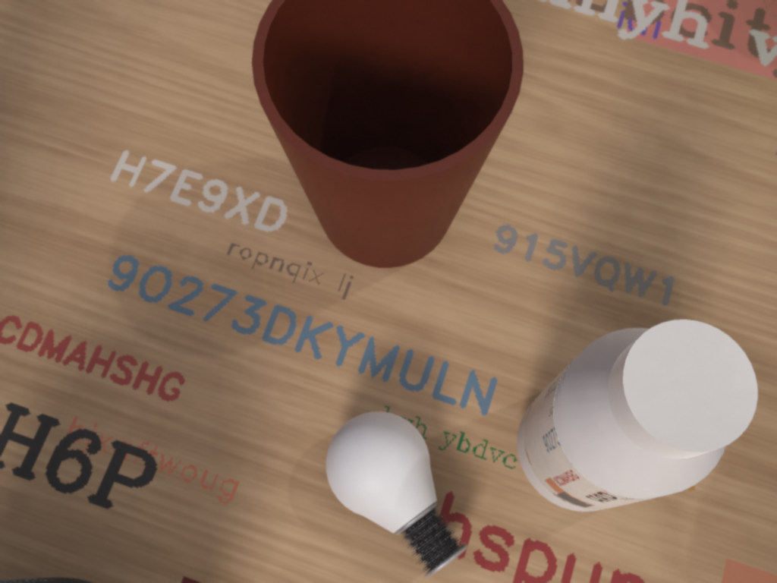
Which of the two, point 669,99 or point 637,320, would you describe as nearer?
point 637,320

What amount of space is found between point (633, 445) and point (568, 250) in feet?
0.406

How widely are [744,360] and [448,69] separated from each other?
0.130 m

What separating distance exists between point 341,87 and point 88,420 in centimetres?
14.3

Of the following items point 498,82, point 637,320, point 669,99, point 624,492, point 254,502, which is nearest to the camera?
point 624,492

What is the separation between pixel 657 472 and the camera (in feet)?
0.664

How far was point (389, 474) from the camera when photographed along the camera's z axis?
253 millimetres

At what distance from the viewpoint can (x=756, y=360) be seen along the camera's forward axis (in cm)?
29.8

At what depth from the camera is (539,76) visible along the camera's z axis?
0.332 metres

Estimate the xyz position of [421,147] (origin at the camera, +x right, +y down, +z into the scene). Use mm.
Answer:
(12, -53, 311)

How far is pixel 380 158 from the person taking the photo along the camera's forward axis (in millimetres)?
316

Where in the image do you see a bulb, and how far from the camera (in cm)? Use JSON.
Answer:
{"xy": [391, 483], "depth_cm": 25.3}

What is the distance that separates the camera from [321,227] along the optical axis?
1.023ft

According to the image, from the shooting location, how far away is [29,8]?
34.0cm

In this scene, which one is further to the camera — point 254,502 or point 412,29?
point 254,502

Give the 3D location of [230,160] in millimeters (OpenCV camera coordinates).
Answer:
(-60, -50, 320)

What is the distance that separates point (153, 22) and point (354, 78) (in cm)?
11.0

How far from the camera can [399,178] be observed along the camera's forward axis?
211 millimetres
